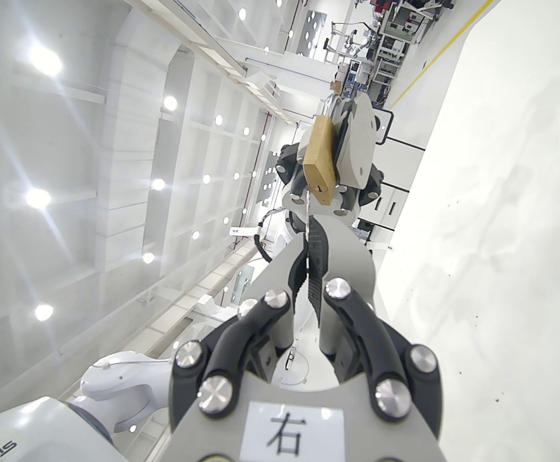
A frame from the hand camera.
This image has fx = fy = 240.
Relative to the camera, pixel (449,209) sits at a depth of thirty-six centimetres.
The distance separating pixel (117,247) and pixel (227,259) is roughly three hundred fifty-eight centimetres.
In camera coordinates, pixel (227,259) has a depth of seven hundred forty-seven centimetres.
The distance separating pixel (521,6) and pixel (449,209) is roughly twenty-nine centimetres.
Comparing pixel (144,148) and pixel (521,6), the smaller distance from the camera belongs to pixel (521,6).
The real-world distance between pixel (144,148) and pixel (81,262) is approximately two hundred ten centimetres.
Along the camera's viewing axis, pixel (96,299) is four hundred fifteen centimetres out.
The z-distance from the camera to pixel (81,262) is three hundred ninety-one centimetres.
